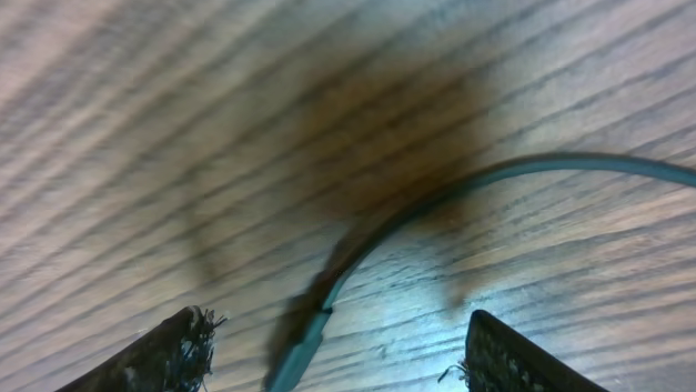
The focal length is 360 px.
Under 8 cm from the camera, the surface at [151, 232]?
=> Nope.
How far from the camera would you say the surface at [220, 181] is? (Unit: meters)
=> Approx. 0.100 m.
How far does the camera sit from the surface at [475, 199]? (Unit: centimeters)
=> Approx. 9.6 cm.
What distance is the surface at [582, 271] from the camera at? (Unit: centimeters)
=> Approx. 10.0 cm.
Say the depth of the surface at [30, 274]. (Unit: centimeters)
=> Approx. 11.5 cm.
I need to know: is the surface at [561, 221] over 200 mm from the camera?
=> Nope.
